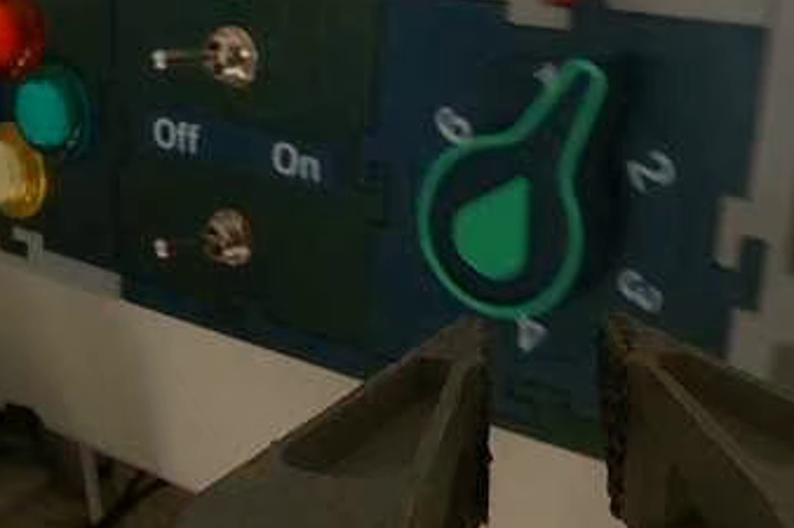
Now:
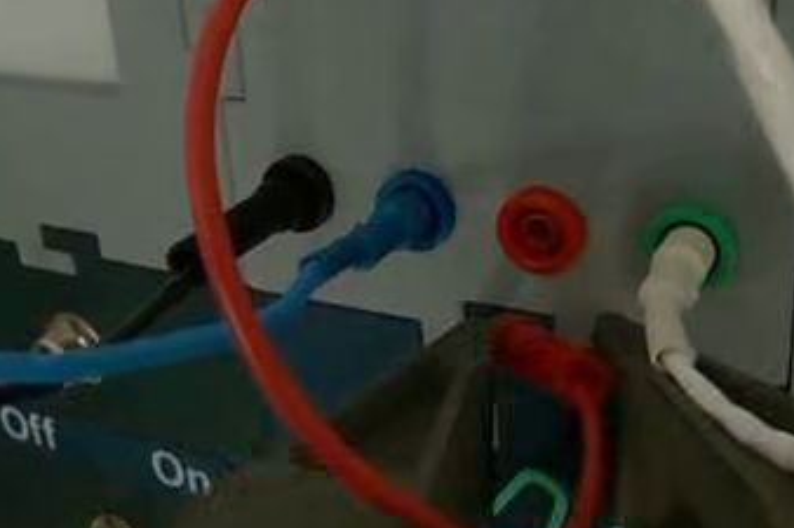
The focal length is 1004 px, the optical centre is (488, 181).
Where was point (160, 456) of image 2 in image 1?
[281, 147]
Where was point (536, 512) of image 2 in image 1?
[580, 96]
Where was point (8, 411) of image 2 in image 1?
[162, 123]
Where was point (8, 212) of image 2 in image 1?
out of view
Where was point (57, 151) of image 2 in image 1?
out of view
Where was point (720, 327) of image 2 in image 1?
out of view
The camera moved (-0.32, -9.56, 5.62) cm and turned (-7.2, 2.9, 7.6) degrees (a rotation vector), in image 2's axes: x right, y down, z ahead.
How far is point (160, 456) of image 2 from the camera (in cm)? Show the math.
Same point in image 1: (281, 147)
Lens distortion: small
With the camera's turn undone = (281, 147) rotated by (7.2, -2.9, -7.6) degrees = (214, 51)
Shift in y = 51 - 456 = -405 px
Pixels from centre = 51 - 181 = -130 px
Depth = (focal length × move down - pixels from centre × move ahead) / shift = (1004 × (-9.56) - (-130) × 5.62) / (-405) = (-9598.24 - (-730.6)) / (-405) = -8867.64 / (-405) = 21.9 cm
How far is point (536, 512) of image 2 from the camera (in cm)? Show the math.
Same point in image 1: (580, 96)
Lens distortion: small
With the camera's turn undone = (580, 96) rotated by (7.2, -2.9, -7.6) degrees = (510, -41)
Shift in y = -41 - 512 = -553 px
Pixels from centre = -41 - 181 = -222 px
Depth = (focal length × move down - pixels from centre × move ahead) / shift = (1004 × (-9.56) - (-222) × 5.62) / (-553) = (-9598.24 - (-1247.64)) / (-553) = -8350.6 / (-553) = 15.1 cm
